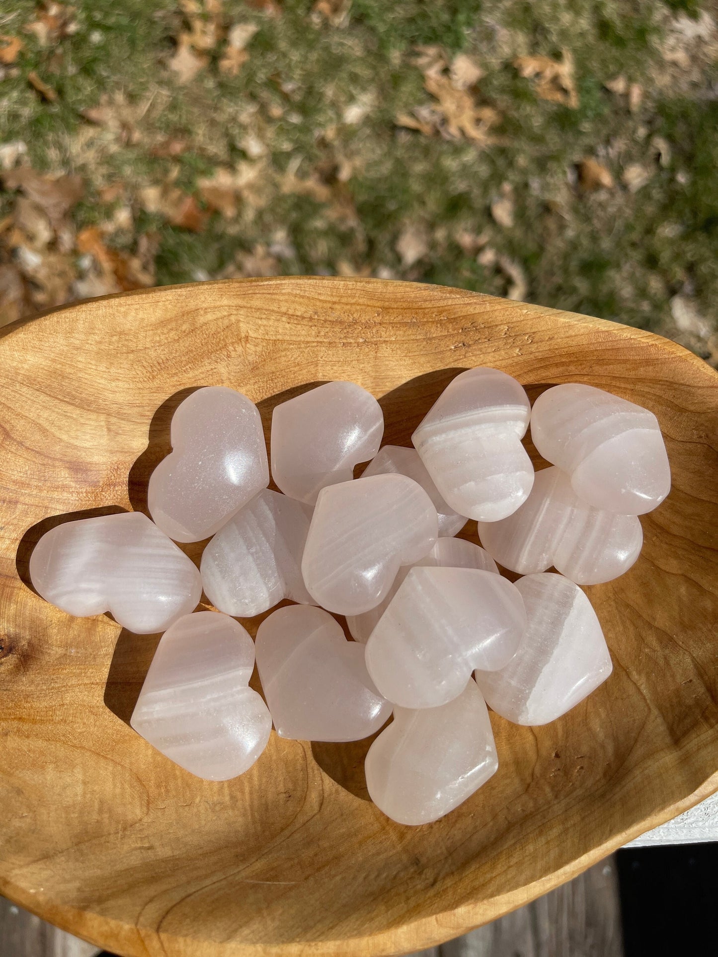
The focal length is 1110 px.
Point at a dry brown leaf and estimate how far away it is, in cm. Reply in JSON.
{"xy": [461, 111], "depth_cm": 114.0}
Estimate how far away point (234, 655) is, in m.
0.759
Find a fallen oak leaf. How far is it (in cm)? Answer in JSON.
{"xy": [550, 78], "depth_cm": 114.9}
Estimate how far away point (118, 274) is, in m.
1.084
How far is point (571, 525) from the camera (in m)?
0.787
